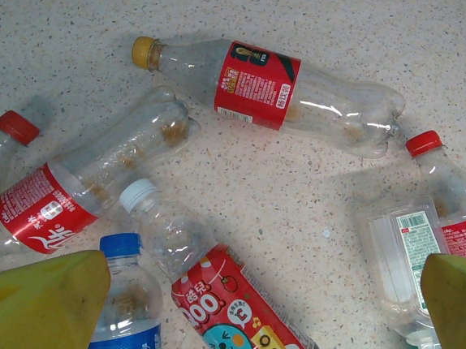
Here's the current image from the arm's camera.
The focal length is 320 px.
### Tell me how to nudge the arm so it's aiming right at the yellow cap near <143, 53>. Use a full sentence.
For the TCP to aim directly at the yellow cap near <143, 53>, the required in-plane correction is 11.3 cm left and 2.4 cm up.

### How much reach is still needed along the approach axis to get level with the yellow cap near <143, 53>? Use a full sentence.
Along the tool axis, the yellow cap near <143, 53> sits beyond the tool tip by 23.2 cm.

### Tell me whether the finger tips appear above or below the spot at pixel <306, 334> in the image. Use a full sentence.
The finger tips appear above the spot at pixel <306, 334> in the image.

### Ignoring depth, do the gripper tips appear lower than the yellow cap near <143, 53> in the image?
Yes.

